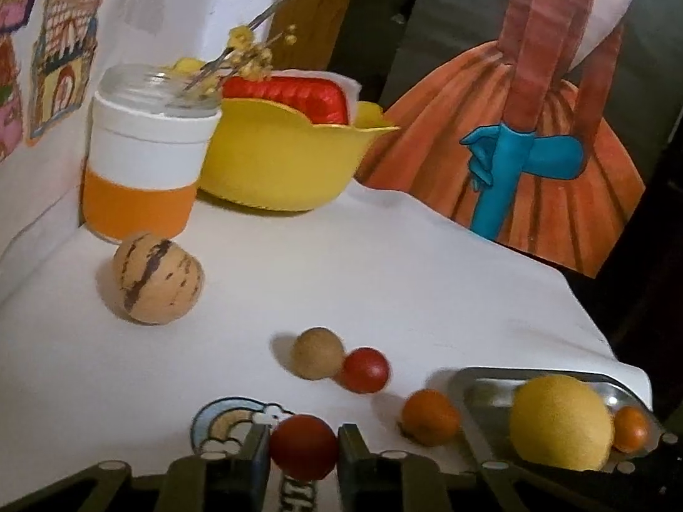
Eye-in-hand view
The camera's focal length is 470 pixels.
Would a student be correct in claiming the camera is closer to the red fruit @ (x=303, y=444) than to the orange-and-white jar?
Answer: yes
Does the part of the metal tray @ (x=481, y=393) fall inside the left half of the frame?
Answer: no
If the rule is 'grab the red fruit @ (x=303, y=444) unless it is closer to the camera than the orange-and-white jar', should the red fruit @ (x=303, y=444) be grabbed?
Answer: no
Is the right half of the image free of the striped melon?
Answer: yes
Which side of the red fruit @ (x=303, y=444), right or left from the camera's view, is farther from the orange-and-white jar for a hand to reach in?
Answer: right
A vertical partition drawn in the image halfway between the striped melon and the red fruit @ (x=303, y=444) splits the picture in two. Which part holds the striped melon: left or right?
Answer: left
